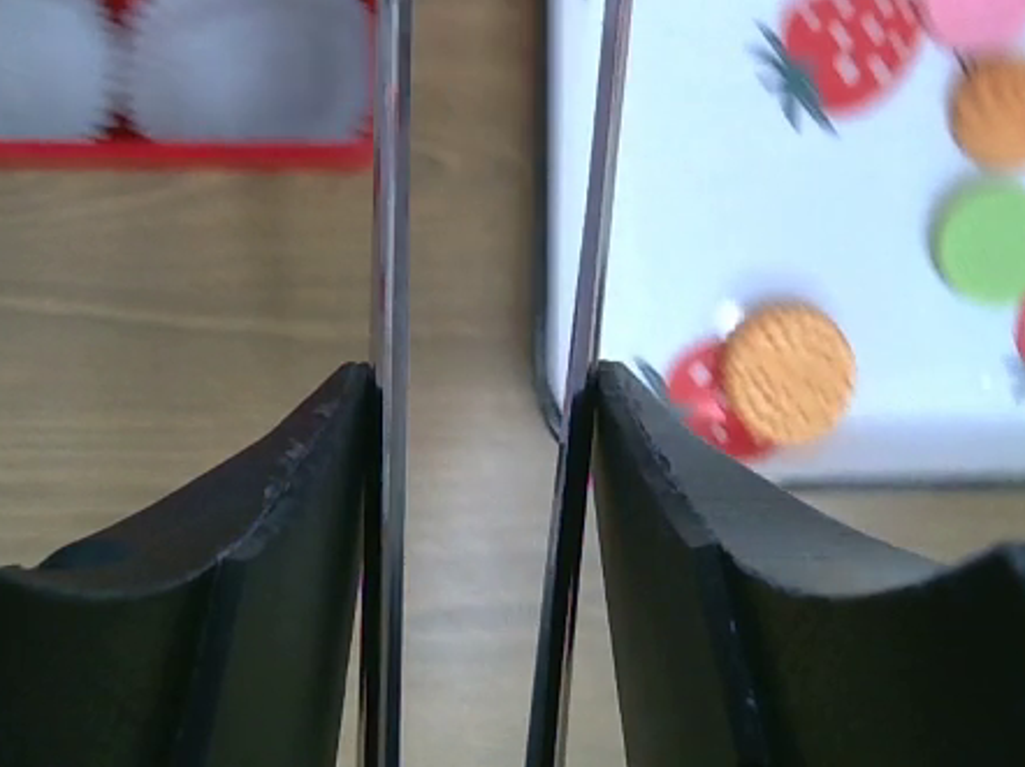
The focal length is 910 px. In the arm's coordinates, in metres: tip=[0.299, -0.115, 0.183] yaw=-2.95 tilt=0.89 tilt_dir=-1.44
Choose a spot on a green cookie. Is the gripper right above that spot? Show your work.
Green cookie: at (991, 235)
Going straight down, the gripper lands at: (453, 326)
Offset right in the image ≈ 0.197 m
Offset up in the image ≈ 0.031 m
Image right, in the arm's axes = (cos(yaw), sin(yaw)) = (cos(-2.95), sin(-2.95)) = (-0.982, -0.190)
Image up, in the arm's axes = (-sin(yaw), cos(yaw)) = (0.190, -0.982)
Move = offset right * image right + offset up * image up = 0.197 * (-0.982, -0.190) + 0.031 * (0.190, -0.982) = (-0.188, -0.068) m
Goal = tip + move = (0.299, -0.115) + (-0.188, -0.068) = (0.111, -0.183) m
Length of the move = sqrt((-0.188)^2 + (-0.068)^2) = 0.200 m
Lined up (within 0.02 m)? 0.200 >= 0.02, so no
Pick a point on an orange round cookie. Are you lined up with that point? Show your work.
Orange round cookie: at (787, 362)
Going straight down, the gripper lands at: (453, 326)
Offset right in the image ≈ 0.117 m
Offset up in the image ≈ -0.013 m
Image right, in the arm's axes = (cos(yaw), sin(yaw)) = (cos(-2.95), sin(-2.95)) = (-0.982, -0.190)
Image up, in the arm's axes = (-sin(yaw), cos(yaw)) = (0.190, -0.982)
Move = offset right * image right + offset up * image up = 0.117 * (-0.982, -0.190) + (-0.013) * (0.190, -0.982) = (-0.117, -0.009) m
Goal = tip + move = (0.299, -0.115) + (-0.117, -0.009) = (0.182, -0.124) m
Length of the move = sqrt((-0.117)^2 + (-0.009)^2) = 0.117 m
Lined up (within 0.02 m)? 0.117 >= 0.02, so no
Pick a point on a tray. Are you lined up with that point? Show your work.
Tray: at (740, 212)
Going straight down, the gripper lands at: (453, 326)
Offset right in the image ≈ 0.104 m
Offset up in the image ≈ 0.040 m
Image right, in the arm's axes = (cos(yaw), sin(yaw)) = (cos(-2.95), sin(-2.95)) = (-0.982, -0.190)
Image up, in the arm's axes = (-sin(yaw), cos(yaw)) = (0.190, -0.982)
Move = offset right * image right + offset up * image up = 0.104 * (-0.982, -0.190) + 0.040 * (0.190, -0.982) = (-0.095, -0.059) m
Goal = tip + move = (0.299, -0.115) + (-0.095, -0.059) = (0.204, -0.174) m
Length of the move = sqrt((-0.095)^2 + (-0.059)^2) = 0.112 m
Lined up (within 0.02 m)? 0.112 >= 0.02, so no
